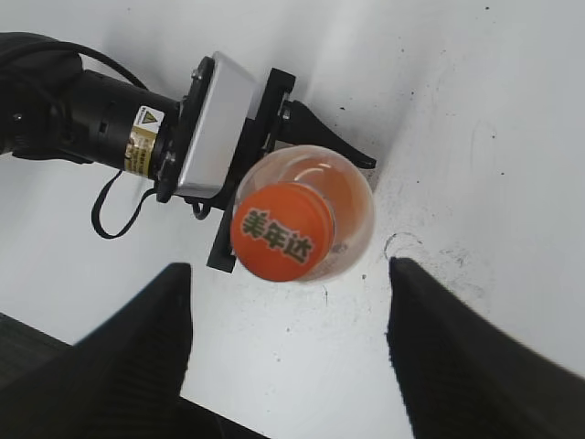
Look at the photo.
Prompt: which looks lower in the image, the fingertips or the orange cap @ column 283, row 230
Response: In the image, the fingertips appear lower than the orange cap @ column 283, row 230.

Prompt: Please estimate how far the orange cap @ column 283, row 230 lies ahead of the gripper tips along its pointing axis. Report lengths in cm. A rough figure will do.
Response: Estimated 2 centimetres.

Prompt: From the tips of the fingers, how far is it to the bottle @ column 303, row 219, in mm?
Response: Around 26 millimetres, I'd say.

